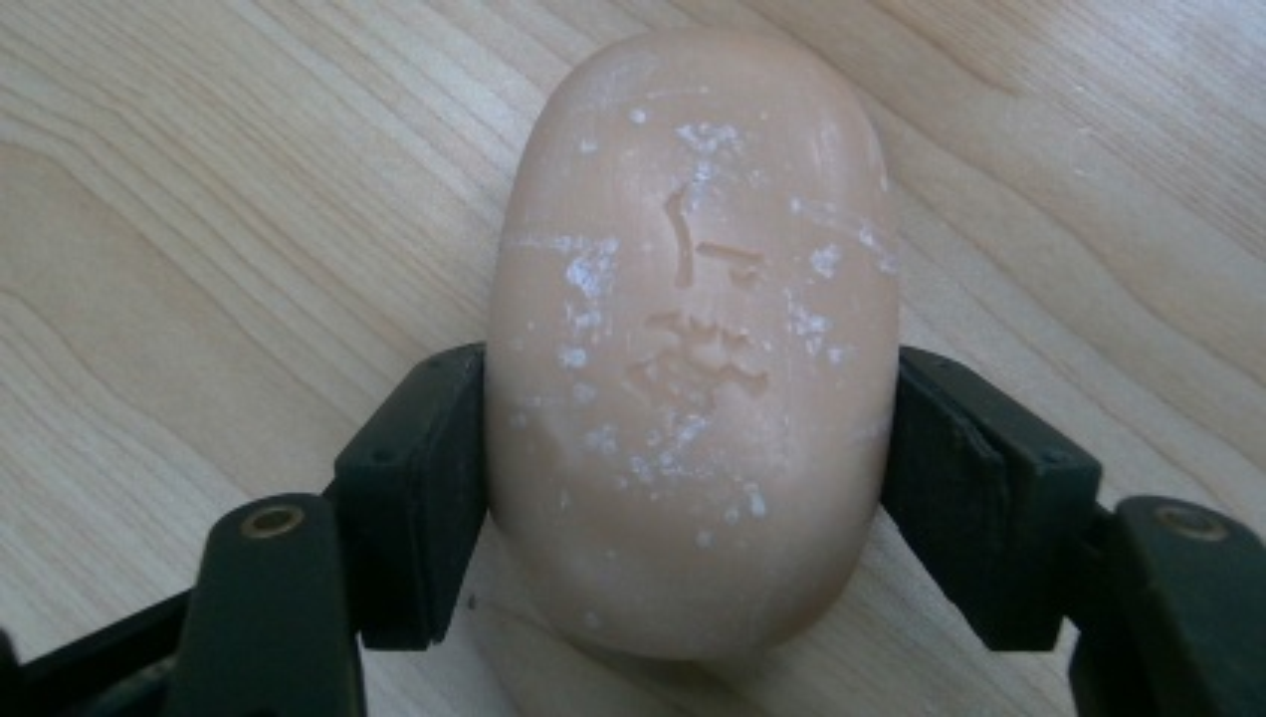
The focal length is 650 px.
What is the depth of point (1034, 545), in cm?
6.6
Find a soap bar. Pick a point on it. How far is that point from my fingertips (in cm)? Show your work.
Where the fingertips would meet: at (682, 408), depth ~ 11.2 cm
Soap bar: at (691, 377), depth ~ 7.1 cm
Forward = object depth - fingertip depth = 7.1 - 11.2 = -4.1 cm
Right of the fingertips ~ -0.2 cm
Down from the fingertips ~ -0.6 cm
Total distance = sqrt(forward**2 + right**2 + down**2) = sqrt((-4.1)**2 + (-0.2)**2 + (-0.6)**2) = 4.1 cm
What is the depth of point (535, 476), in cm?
7.6
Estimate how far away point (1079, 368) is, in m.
0.108
